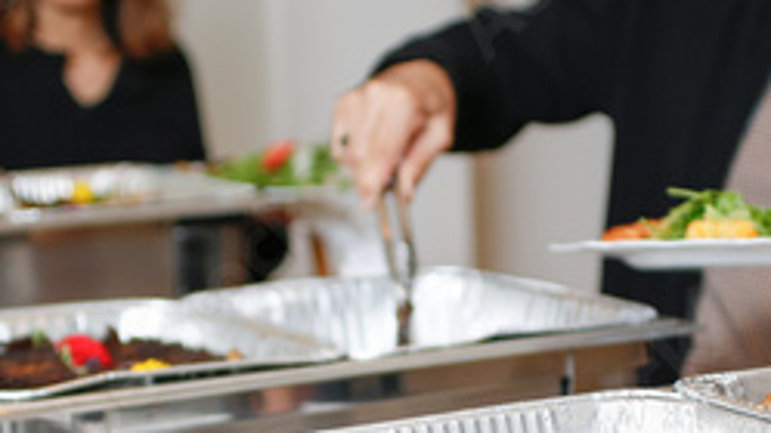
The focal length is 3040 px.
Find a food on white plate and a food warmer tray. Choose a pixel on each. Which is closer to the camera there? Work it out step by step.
Food on white plate: pixel (719, 221), depth ≈ 197.1 cm
Food warmer tray: pixel (431, 298), depth ≈ 234.8 cm
Comparison: 197.1 < 234.8
Closer: food on white plate
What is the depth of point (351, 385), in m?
2.012
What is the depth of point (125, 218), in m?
2.776
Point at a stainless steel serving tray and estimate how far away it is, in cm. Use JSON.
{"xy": [85, 320], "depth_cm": 225.1}
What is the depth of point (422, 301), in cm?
235.2
